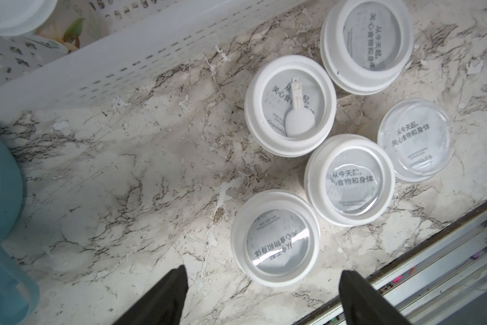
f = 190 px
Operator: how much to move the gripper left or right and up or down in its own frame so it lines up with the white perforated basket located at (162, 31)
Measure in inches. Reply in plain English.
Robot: The alignment correction needed for the white perforated basket located at (162, 31) in gripper coordinates is 2.2 in left and 4.1 in up.
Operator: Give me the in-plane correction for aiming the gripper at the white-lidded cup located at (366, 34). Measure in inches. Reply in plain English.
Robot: To center the white-lidded cup located at (366, 34) on the tool axis, the gripper moves 3.2 in right and 4.3 in up.
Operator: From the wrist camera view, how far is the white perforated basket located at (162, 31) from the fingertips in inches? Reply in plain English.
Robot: The distance from the fingertips to the white perforated basket is 5.3 in.
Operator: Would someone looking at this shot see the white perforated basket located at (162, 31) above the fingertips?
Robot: Yes.
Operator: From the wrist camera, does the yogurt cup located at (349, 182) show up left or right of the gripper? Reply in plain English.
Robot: The side of the gripper that the yogurt cup located at (349, 182) is on is the right.
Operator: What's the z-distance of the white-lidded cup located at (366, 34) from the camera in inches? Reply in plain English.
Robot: Seen from the camera, the white-lidded cup located at (366, 34) lies at a depth of 5.8 in.
